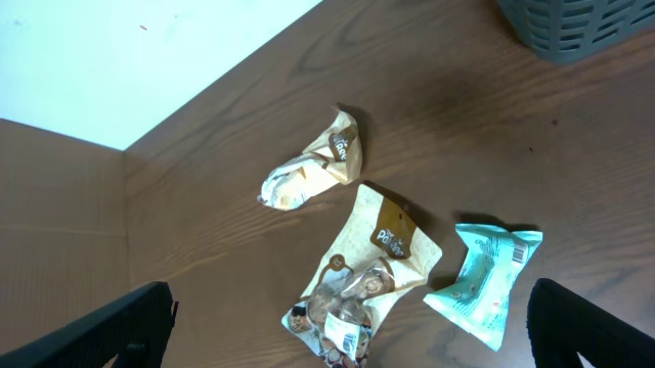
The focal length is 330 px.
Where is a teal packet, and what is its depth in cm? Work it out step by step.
Location: (472, 302)
Edge pixels: (460, 326), (499, 227)
Span in pixels = √((499 − 460)² + (326 − 227)²) = 106 px
Physical span ≈ 11.2 cm
Depth = focal length × physical span ÷ span in pixels = 330 × 11.2 ÷ 106 = 34.9 cm
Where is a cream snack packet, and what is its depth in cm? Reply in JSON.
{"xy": [379, 261], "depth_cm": 39.6}
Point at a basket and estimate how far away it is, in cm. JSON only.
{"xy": [567, 29], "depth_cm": 30.0}
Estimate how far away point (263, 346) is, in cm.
50.1
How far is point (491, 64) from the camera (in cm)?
41.1
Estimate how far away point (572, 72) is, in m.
0.37
